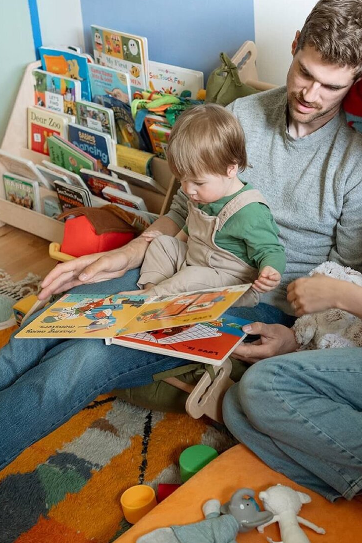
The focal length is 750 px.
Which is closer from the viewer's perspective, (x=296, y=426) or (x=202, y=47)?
(x=296, y=426)

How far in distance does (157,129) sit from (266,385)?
1230 millimetres

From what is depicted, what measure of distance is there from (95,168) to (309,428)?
4.88ft

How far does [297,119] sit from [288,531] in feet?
2.80

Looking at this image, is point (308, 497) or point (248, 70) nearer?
point (308, 497)

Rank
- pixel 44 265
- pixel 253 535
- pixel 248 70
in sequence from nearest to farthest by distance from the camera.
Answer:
pixel 253 535 < pixel 248 70 < pixel 44 265

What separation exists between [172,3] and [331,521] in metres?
1.72

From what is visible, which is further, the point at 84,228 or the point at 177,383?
the point at 84,228

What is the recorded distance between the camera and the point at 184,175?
1.63 m

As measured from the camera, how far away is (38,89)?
286 centimetres

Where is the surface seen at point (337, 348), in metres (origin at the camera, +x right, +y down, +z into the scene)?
(0.30, 0.15, 1.41)

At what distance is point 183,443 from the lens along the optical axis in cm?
177

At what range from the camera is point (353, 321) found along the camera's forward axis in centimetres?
152

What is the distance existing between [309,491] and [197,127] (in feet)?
2.51

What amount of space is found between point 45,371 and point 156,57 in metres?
1.40

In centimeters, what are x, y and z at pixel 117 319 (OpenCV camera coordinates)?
(-13, 10, 159)

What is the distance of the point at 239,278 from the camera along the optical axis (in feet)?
5.62

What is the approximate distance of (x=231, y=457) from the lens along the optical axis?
4.81 feet

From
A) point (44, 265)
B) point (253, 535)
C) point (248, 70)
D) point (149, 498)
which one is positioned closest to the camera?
point (253, 535)

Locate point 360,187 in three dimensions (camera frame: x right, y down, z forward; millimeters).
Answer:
(385, -180, 1601)

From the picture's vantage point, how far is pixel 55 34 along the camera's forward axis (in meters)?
2.84

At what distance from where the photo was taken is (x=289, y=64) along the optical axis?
7.16ft

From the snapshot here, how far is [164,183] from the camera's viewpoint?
247 centimetres
